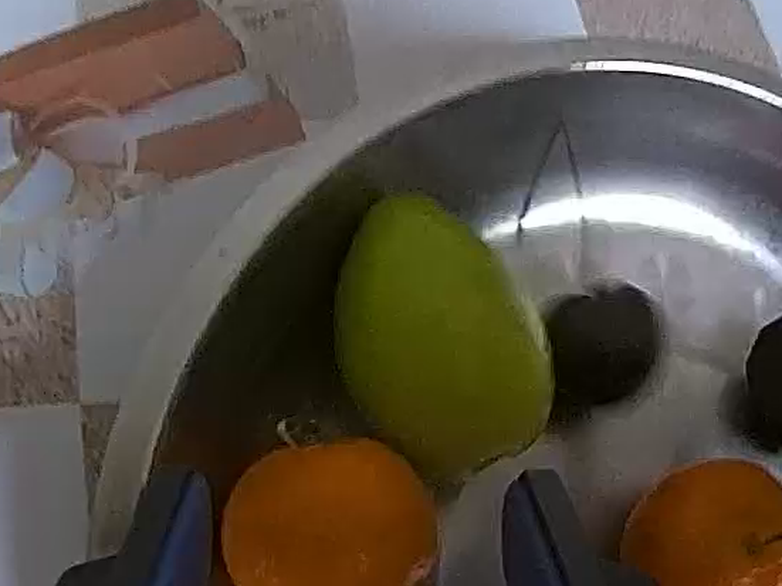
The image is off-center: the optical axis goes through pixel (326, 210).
Q: From the gripper camera's point of view, where exactly is the tangerine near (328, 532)? Please answer with x, y, z in centimeters using the axes x right, y down, z forward.
A: (-0.3, 4.4, 13.4)
